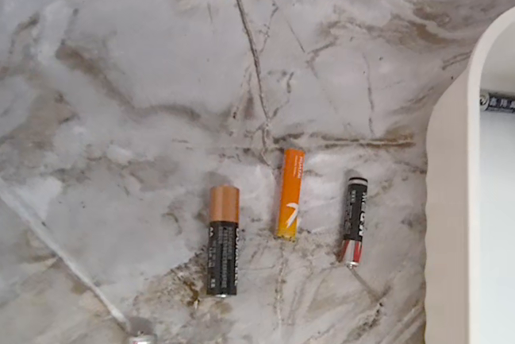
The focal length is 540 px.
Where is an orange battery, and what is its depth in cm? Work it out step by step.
Position in the image: (286, 231)
Opposite edges: (286, 238), (293, 149)
Span in pixels = √((293 - 286)² + (238 - 149)²) = 89 px
True span ≈ 4.1 cm
Depth = focal length × true span / span in pixels = 540 × 4.1 / 89 = 24.9 cm
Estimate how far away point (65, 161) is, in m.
0.243
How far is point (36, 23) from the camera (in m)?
0.247
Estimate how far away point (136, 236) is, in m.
0.247
